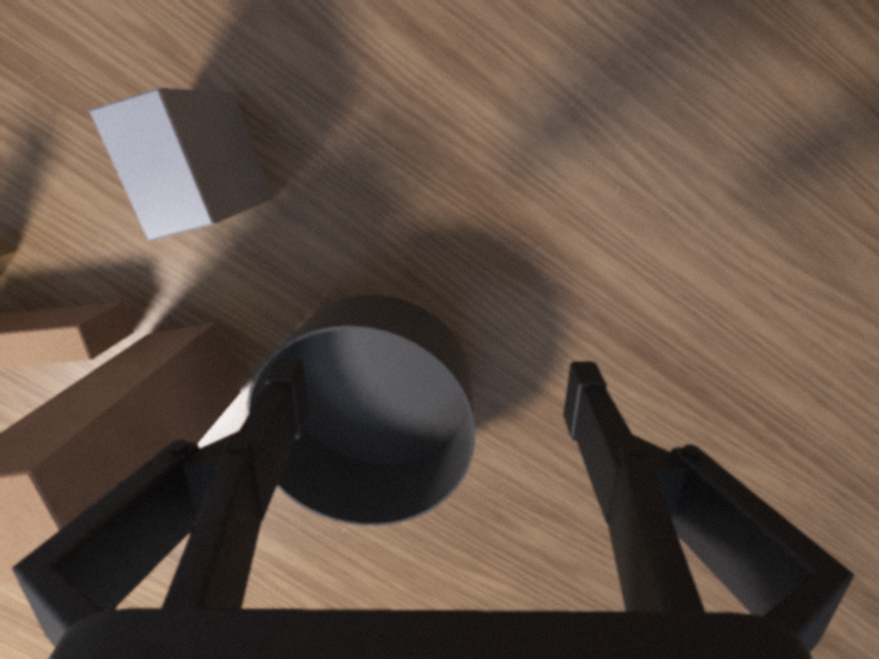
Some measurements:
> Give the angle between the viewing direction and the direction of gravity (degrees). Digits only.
22
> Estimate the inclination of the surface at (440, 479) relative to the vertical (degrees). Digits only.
3
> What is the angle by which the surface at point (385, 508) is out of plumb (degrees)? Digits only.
3
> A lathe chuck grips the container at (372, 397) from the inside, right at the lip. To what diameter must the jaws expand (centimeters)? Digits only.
10.2
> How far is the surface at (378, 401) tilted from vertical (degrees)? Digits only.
90
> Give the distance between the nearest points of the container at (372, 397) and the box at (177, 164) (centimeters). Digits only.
5.5
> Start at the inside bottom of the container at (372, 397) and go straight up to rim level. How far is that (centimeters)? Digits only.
4.5
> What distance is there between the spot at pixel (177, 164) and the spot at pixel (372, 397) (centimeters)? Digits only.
14.7
